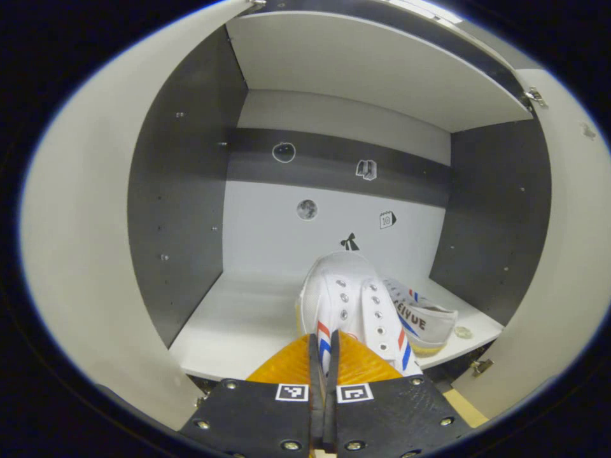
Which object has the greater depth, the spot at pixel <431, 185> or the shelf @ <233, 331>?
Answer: spot at pixel <431, 185>
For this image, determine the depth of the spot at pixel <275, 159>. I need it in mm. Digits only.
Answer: 482
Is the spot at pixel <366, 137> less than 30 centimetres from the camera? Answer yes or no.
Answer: No
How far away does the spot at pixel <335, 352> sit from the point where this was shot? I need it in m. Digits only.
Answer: 0.097
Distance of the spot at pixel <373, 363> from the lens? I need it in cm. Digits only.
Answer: 7.9
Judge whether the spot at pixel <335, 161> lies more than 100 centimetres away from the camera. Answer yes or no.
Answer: No
